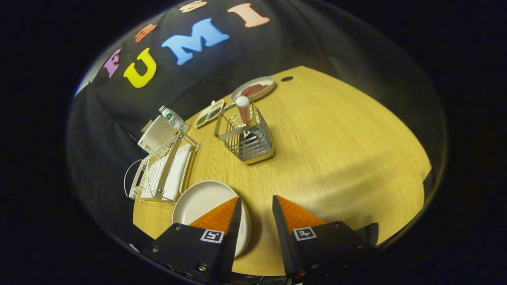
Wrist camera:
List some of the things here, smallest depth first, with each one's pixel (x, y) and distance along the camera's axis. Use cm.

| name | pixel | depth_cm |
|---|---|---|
| white dish rack | [161, 175] | 24.4 |
| white round plate | [202, 197] | 24.8 |
| white round plate | [269, 81] | 50.2 |
| white container | [159, 130] | 53.1 |
| clear plastic bottle | [177, 122] | 53.9 |
| white container | [210, 113] | 54.7 |

